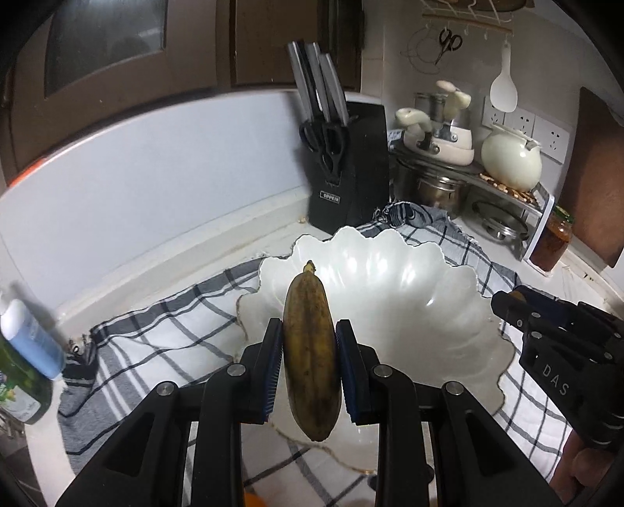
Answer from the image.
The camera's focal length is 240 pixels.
Would you say pixel (404, 321) lies more than 50 cm from where the camera is?
nope
Need the closer of pixel (136, 295) and pixel (431, 355) to the camera.
pixel (431, 355)
distance camera pixel (148, 401)
Measure in centimeters.
5.3 cm
What's the camera depth reading for pixel (277, 90)? Measure in centimeters.
31.6 cm
Assess if pixel (268, 401) is at a larger distance from the camera than pixel (181, 234).
nope
